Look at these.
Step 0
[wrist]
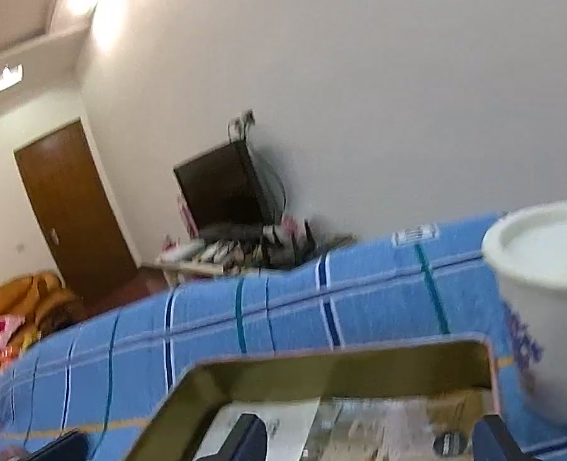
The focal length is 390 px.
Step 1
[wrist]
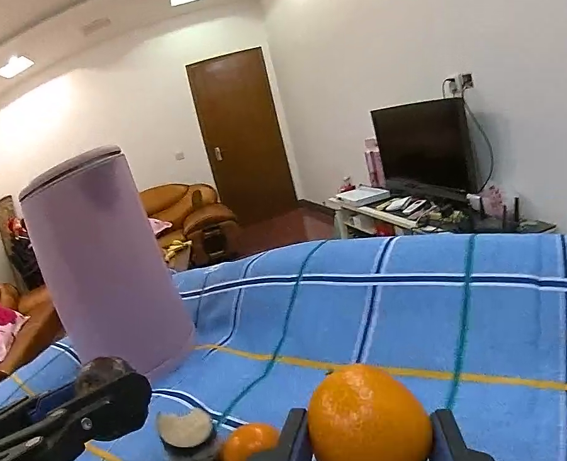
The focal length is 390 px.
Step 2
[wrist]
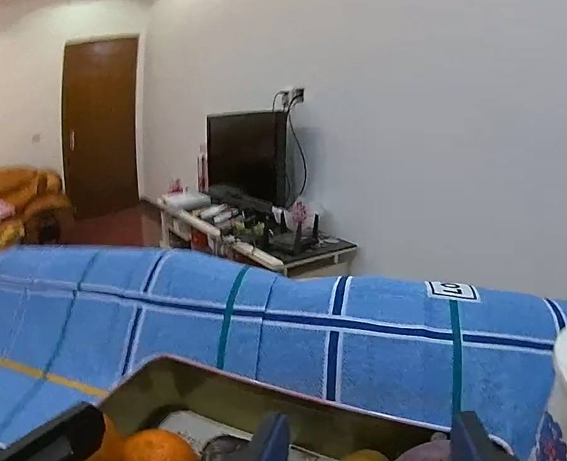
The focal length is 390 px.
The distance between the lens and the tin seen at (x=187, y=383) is 8.3 inches.
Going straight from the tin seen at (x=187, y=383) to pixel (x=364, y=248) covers 54.4 inches.
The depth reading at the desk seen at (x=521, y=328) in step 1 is 8.9 inches.
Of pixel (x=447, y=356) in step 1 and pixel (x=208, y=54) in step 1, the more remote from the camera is pixel (x=208, y=54) in step 1.
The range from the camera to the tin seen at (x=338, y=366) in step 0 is 8.5 inches.
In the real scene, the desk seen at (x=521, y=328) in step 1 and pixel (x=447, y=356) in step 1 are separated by 2.3 inches, point to point.
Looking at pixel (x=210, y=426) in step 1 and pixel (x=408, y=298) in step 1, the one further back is pixel (x=408, y=298) in step 1.
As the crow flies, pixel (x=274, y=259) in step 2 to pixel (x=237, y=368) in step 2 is 46.6 inches.
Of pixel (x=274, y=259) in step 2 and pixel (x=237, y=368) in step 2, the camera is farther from pixel (x=274, y=259) in step 2.
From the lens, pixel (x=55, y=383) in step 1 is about 15.2 inches away.
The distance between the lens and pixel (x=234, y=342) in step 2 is 9.8 inches.
